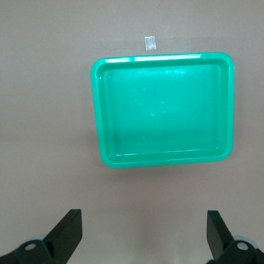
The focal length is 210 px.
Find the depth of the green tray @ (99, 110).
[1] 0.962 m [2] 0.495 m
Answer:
[2] 0.495 m
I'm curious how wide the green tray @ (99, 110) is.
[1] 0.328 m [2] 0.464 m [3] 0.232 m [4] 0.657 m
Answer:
[1] 0.328 m
